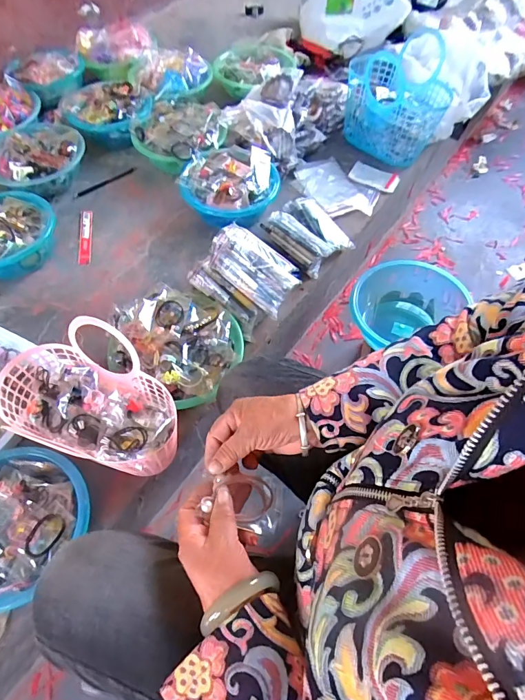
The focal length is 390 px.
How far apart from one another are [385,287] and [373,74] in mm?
560

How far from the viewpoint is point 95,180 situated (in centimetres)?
109.2

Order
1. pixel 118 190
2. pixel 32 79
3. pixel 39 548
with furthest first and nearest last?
pixel 32 79, pixel 118 190, pixel 39 548

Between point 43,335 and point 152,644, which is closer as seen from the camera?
point 152,644

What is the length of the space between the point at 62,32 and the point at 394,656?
6.149ft

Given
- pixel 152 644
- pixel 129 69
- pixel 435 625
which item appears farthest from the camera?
pixel 129 69

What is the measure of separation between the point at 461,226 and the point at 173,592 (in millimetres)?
1334

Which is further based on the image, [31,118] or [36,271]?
[31,118]

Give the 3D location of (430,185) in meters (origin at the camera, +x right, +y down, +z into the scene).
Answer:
(0.555, -0.535, 1.381)

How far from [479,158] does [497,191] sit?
0.622ft

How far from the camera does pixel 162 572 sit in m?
0.361

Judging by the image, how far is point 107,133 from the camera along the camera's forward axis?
1100 mm

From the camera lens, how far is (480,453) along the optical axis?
0.535 feet

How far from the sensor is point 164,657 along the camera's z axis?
0.306m

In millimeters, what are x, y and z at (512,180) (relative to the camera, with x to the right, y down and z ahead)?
(850, -567, 1425)

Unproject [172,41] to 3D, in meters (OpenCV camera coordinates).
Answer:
(-0.361, -1.209, 1.684)

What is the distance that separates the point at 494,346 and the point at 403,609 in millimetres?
165

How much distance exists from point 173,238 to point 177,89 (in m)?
0.572

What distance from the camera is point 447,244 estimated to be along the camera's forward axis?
1.245m

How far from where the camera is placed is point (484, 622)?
0.391ft

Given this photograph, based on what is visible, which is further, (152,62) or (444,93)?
(152,62)

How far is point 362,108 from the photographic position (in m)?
1.079

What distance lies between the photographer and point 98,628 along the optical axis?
1.020ft
